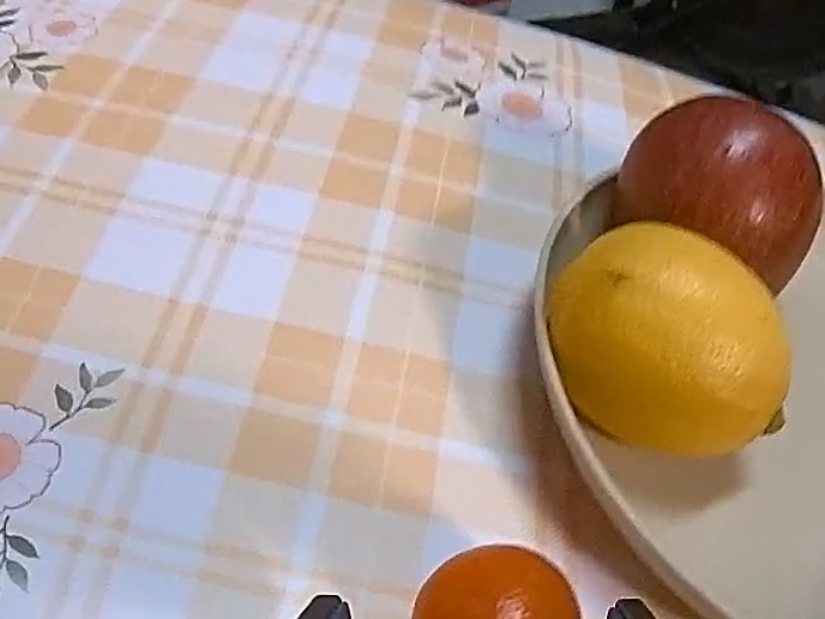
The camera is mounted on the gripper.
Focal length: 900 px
1. If the left and right halves of the photo were swapped, would the lemon end up in the right half?
no
2. With the least rotation, the arm should get the lemon off the edge of the image. Should the camera yaw left or right?
left
